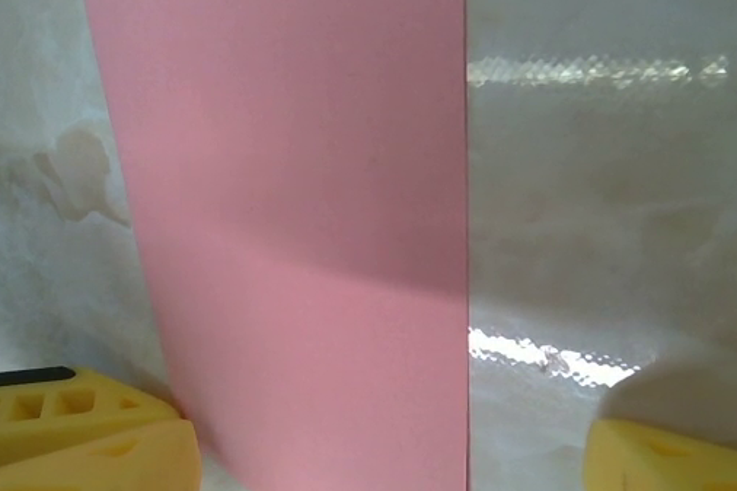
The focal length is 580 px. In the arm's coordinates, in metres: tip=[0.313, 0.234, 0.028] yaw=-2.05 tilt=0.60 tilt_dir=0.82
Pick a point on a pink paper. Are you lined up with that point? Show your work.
Pink paper: pixel (277, 16)
Going straight down, the gripper lands at: (447, 393)
Error right in the picture ≈ -0.035 m
Error up in the picture ≈ 0.069 m
Picture right, in the arm's axes = (cos(yaw), sin(yaw)) = (cos(-2.05), sin(-2.05)) = (-0.461, -0.887)
Picture up, in the arm's axes = (-sin(yaw), cos(yaw)) = (0.887, -0.461)
Move = error right · picture right + error up · picture up = -0.035 · (-0.461, -0.887) + 0.069 · (0.887, -0.461) = (0.077, -0.001) m
Goal = tip + move = (0.313, 0.234) + (0.077, -0.001) = (0.390, 0.233) m
Distance to move = √(0.077² + (-0.001)²) = 0.077 m
Lined up (within 0.02 m)? 0.077 ≥ 0.02, so no
